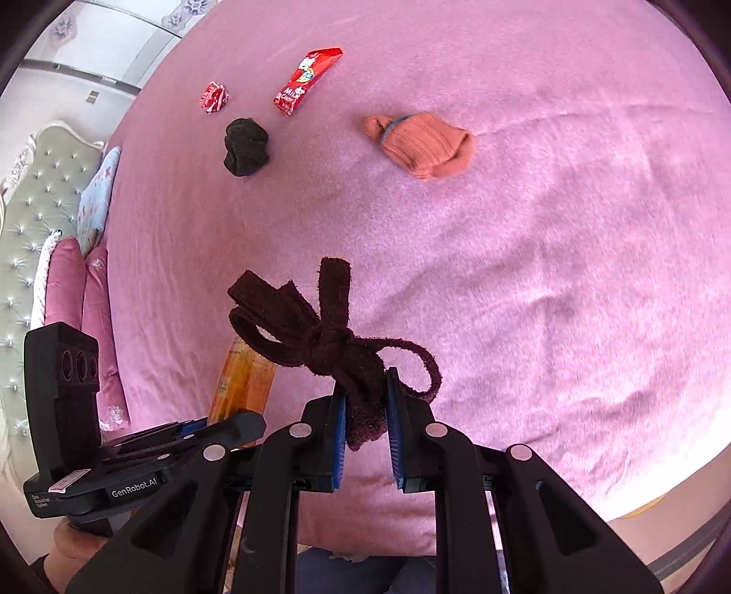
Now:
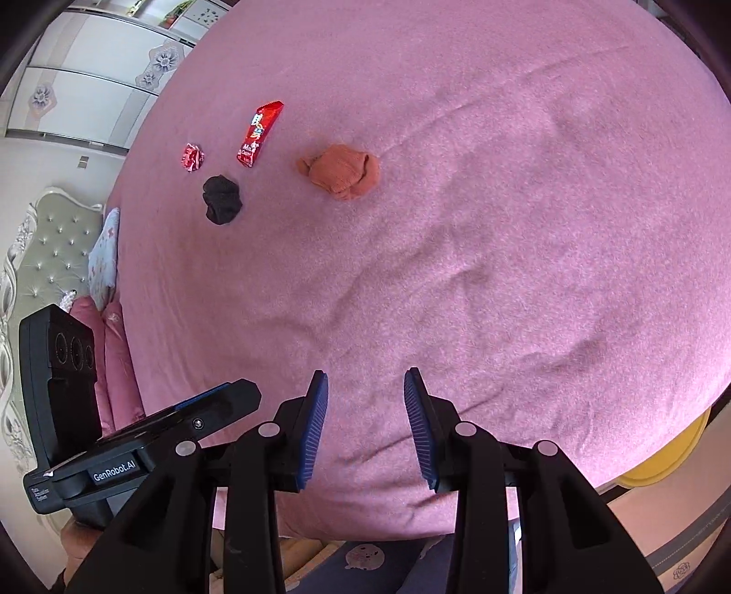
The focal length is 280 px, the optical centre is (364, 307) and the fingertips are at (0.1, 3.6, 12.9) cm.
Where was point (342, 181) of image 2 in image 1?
[430, 156]
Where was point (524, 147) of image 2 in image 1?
[624, 182]
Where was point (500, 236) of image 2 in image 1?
[592, 270]
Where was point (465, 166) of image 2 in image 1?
[565, 181]
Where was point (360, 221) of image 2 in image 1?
[433, 209]
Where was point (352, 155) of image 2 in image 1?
[450, 129]
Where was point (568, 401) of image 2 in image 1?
[611, 448]
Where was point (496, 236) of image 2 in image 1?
[588, 269]
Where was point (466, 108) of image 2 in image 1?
[571, 118]
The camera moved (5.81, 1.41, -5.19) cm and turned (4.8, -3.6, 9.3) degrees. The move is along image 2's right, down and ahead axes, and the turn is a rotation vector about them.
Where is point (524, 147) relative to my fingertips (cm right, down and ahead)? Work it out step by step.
In image 1: (624, 182)
Lens distortion: too large to triangulate
Estimated depth ≈ 17.5 cm
Right of the camera ≈ 13.2 cm
Down from the camera ≈ -13.1 cm
From the fingertips = (right, down, depth) - fingertips = (13.2, -13.1, 17.5) - (0.1, 3.6, 12.9) = (13.1, -16.7, 4.6) cm
Between the fingers? no
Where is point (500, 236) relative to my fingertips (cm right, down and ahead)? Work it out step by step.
In image 1: (592, 270)
Lens distortion: too large to triangulate
Estimated depth ≈ 19.1 cm
Right of the camera ≈ 10.4 cm
Down from the camera ≈ -5.4 cm
From the fingertips = (right, down, depth) - fingertips = (10.4, -5.4, 19.1) - (0.1, 3.6, 12.9) = (10.3, -9.0, 6.2) cm
Between the fingers? no
